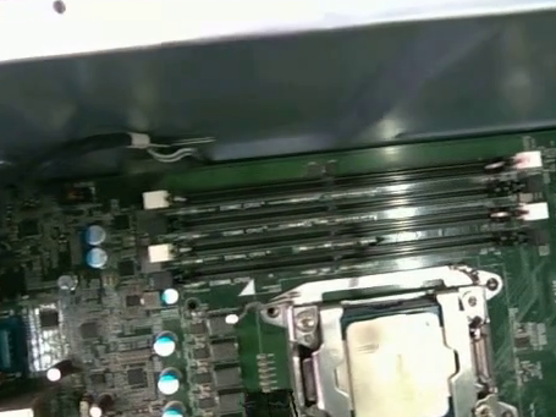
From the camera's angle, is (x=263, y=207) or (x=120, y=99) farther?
(x=263, y=207)

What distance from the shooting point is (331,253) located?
20.3 centimetres

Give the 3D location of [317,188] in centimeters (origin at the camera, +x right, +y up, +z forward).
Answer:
(1.6, 0.8, 20.4)

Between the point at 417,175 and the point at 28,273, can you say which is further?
the point at 417,175

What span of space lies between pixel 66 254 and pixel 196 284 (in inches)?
2.13

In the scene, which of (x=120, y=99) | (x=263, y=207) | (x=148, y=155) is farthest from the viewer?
(x=263, y=207)

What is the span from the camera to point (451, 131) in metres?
0.205

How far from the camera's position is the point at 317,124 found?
16.2 cm

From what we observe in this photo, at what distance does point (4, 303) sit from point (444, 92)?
0.581 ft

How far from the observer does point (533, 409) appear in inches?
8.34

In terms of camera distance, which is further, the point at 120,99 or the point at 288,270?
the point at 288,270

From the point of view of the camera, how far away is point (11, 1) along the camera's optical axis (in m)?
0.050

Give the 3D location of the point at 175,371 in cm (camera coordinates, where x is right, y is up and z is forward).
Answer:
(-4.2, -6.6, 19.1)

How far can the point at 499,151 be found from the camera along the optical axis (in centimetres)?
21.5

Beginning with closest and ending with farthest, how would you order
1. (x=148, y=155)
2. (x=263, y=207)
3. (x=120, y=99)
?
(x=120, y=99), (x=148, y=155), (x=263, y=207)

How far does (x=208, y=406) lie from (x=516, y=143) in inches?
6.73

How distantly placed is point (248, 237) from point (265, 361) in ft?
0.168

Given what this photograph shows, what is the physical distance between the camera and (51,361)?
0.187 metres

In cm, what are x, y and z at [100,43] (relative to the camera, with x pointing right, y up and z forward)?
(-1.9, 1.8, 5.1)

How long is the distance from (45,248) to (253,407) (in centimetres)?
10.8

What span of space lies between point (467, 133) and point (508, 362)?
98 mm

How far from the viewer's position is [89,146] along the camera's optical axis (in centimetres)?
13.8

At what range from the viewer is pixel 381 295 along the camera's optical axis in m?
0.204
